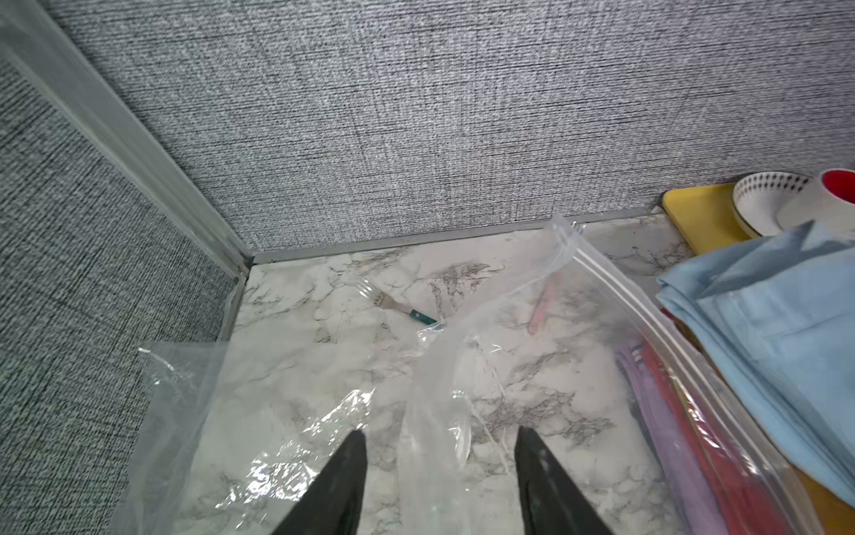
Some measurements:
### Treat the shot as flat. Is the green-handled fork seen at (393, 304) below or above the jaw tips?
The green-handled fork seen at (393, 304) appears above the jaw tips in the shot.

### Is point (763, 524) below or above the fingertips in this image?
Point (763, 524) appears below the fingertips in the image.

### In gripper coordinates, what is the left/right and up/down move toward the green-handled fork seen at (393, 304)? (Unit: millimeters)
It's 67 millimeters to the left and 172 millimeters down.

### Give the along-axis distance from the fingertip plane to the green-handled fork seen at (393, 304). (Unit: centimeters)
Roughly 34.3 centimeters ahead of the tips.

